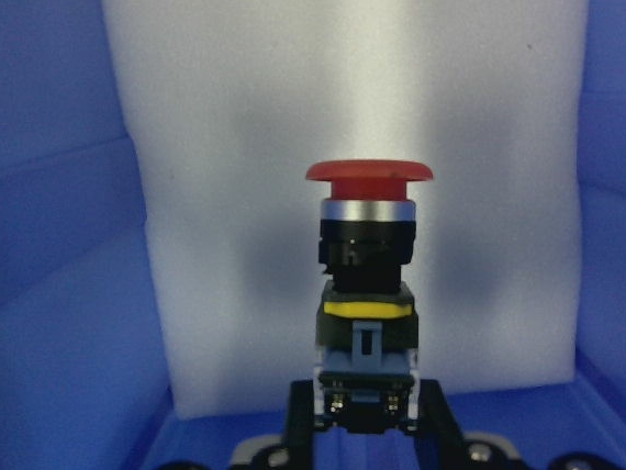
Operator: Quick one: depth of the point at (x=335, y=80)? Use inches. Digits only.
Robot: 7.4
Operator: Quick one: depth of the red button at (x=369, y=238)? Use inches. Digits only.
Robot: 5.5
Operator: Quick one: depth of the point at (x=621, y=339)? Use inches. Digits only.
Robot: 7.1
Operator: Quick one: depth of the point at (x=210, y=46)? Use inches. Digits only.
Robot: 7.4
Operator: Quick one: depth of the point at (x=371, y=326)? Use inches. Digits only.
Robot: 5.5
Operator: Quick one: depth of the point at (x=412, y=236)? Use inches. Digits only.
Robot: 5.6
